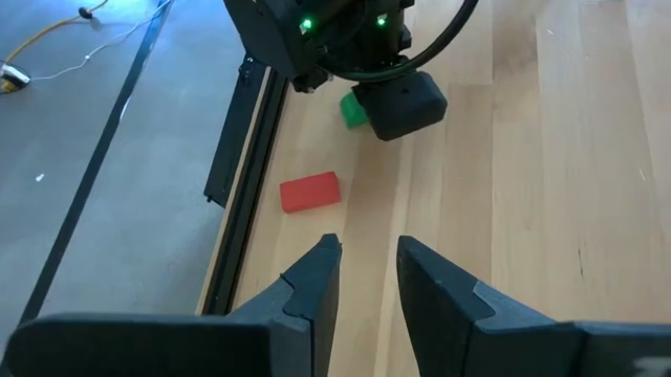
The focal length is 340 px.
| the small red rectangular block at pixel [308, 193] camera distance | 35.4 centimeters |
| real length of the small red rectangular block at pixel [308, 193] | 6.1 centimeters |
